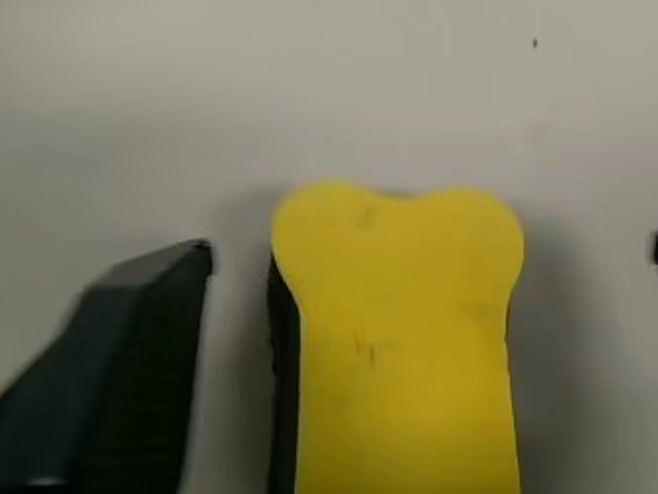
**Question:** Which is the more faraway one, pixel (572, 133) or pixel (360, 208)?
**Answer:** Farther: pixel (572, 133)

**Question:** am i right that pixel (475, 44) is further from camera than pixel (457, 192)
Write 1 for yes and 0 for no.
**Answer:** 1

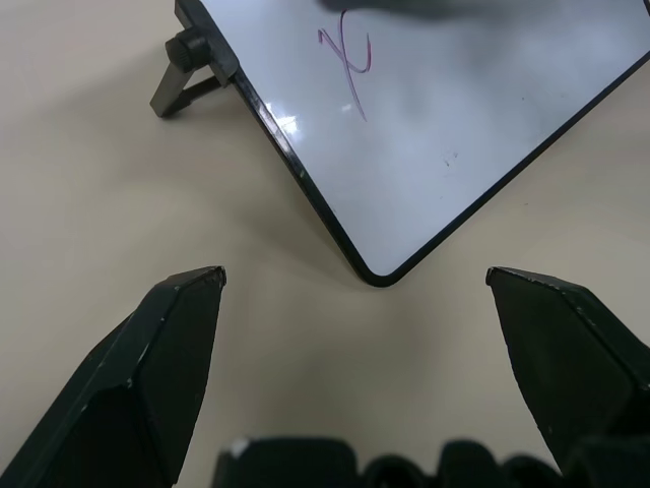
**Question:** Which is the more faraway one, pixel (528, 95) or pixel (579, 369)?
**Answer:** Farther: pixel (528, 95)

**Question:** am i right that pixel (640, 344) is further from camera than pixel (363, 170)
Write 1 for yes and 0 for no.
**Answer:** 0

